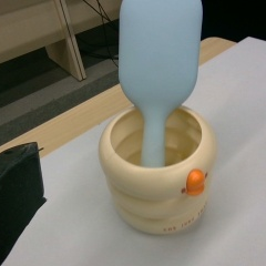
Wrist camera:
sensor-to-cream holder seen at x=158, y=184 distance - 17.9 centimetres
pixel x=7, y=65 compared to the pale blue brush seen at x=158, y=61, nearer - the pale blue brush seen at x=158, y=61
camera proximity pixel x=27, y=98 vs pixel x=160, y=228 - pixel x=160, y=228
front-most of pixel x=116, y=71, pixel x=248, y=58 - pixel x=248, y=58
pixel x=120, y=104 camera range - 43.5 centimetres
